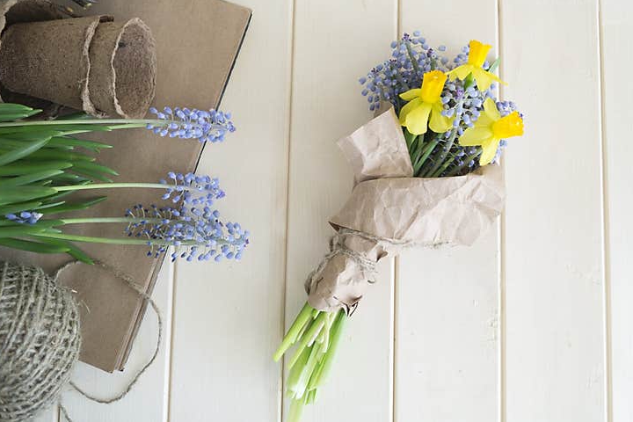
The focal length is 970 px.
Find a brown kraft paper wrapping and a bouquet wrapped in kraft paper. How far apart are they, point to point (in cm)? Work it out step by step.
Brown kraft paper wrapping: at (396, 212), depth ≈ 63.3 cm
Bouquet wrapped in kraft paper: at (403, 187), depth ≈ 63.5 cm
Difference in the image plane ≈ 1.7 cm
Depth difference = 63.5 - 63.3 = 0.2 cm
Straight-line distance = √(difference in the image plane² + depth difference²) = √(1.7² + 0.2²) = 1.7 cm
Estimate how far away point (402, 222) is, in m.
0.63
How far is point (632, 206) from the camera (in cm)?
70.1
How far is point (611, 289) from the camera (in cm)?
69.4
